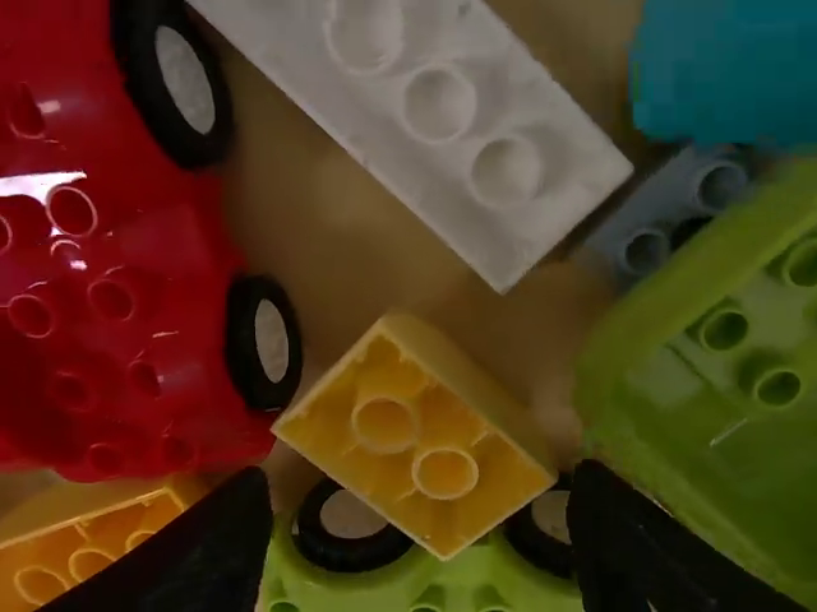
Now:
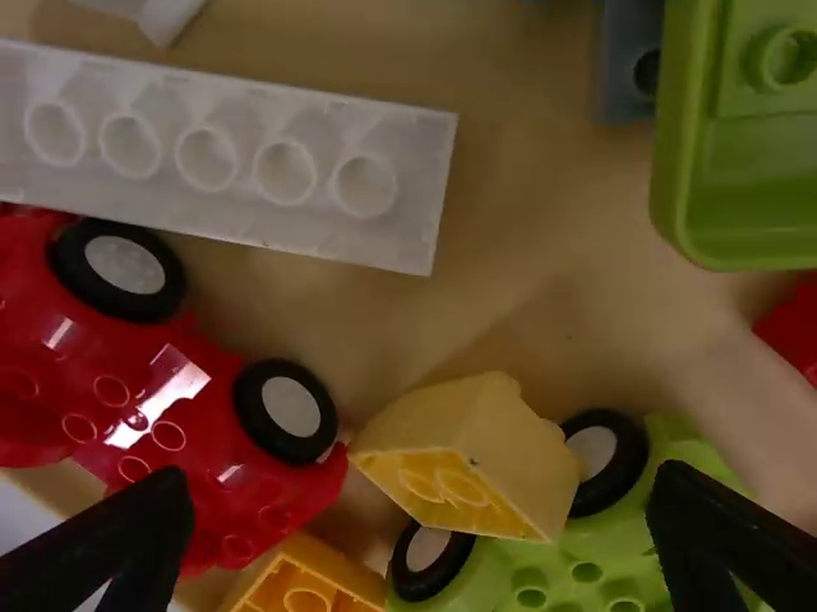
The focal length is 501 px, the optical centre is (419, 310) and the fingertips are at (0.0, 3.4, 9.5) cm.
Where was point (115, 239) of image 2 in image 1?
[183, 41]
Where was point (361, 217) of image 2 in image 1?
[477, 200]
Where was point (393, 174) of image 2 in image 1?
[535, 182]
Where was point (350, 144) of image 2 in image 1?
[513, 122]
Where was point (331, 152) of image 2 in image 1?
[492, 116]
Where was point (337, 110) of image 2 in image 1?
[529, 84]
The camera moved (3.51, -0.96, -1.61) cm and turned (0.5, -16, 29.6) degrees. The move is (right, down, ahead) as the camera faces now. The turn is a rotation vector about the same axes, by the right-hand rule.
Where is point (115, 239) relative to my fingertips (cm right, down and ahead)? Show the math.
In image 1: (183, 41)
Lens distortion: small
With the camera's turn undone = (183, 41) rotated by (-0.5, 16, -29.6) degrees = (247, 177)
Parallax in x = 247 − 115 = 132 px
Pixels from centre = 247 − 419 = -172 px
Depth = (focal length × move right − pixels from centre × move ahead) ÷ parallax = (501 × 3.51 − (-172) × (-1.61)) ÷ 132 = (1758.51 − 276.92) ÷ 132 = 1481.59 ÷ 132 = 11.2 cm
Right of the camera = (x − centre x) × depth ÷ focal length = (115 − 419) × 11.2 ÷ 501 = -6.8 cm
Down from the camera = (y − centre y) × depth ÷ focal length = (239 − 310) × 11.2 ÷ 501 = -1.6 cm
Offset = (right, down, depth) − fingertips = (-6.8, -1.6, 11.2) − (0.0, 3.4, 9.5) = (-6.8, -5.0, 1.7) cm
Between the fingers? no
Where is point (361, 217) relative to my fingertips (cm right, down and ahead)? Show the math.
In image 1: (477, 200)
Lens distortion: small
With the camera's turn undone = (477, 200) rotated by (-0.5, 16, -29.6) degrees = (554, 147)
Parallax in x = 554 − 361 = 193 px
Pixels from centre = 554 − 419 = 135 px
Depth = (focal length × move right − pixels from centre × move ahead) ÷ parallax = (501 × 3.51 − 135 × (-1.61)) ÷ 193 = (1758.51 − (-217.35)) ÷ 193 = 1975.86 ÷ 193 = 10.2 cm
Right of the camera = (x − centre x) × depth ÷ focal length = (361 − 419) × 10.2 ÷ 501 = -1.2 cm
Down from the camera = (y − centre y) × depth ÷ focal length = (217 − 310) × 10.2 ÷ 501 = -1.9 cm
Offset = (right, down, depth) − fingertips = (-1.2, -1.9, 10.2) − (0.0, 3.4, 9.5) = (-1.2, -5.3, 0.7) cm
Between the fingers? no
